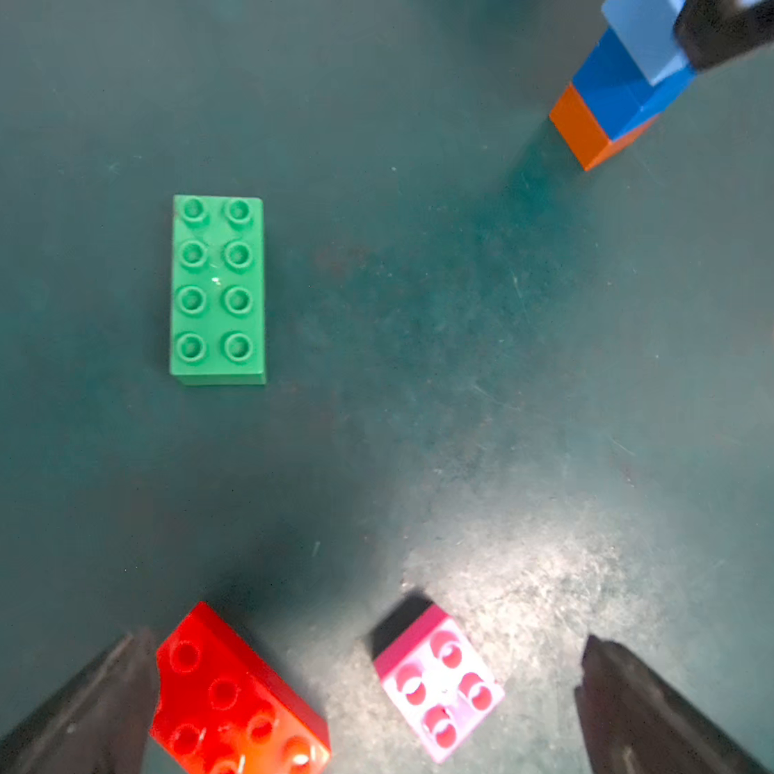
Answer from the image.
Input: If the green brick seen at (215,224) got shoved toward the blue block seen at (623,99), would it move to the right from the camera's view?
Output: yes
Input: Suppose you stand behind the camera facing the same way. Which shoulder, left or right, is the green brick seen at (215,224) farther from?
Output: right
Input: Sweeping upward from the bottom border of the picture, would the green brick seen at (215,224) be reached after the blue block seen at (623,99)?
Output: no
